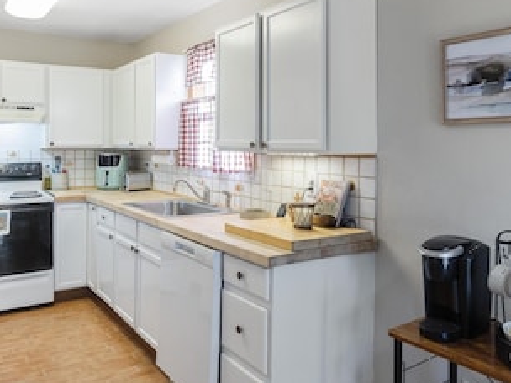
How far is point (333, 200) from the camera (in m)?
2.40
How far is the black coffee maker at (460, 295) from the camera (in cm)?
165.4
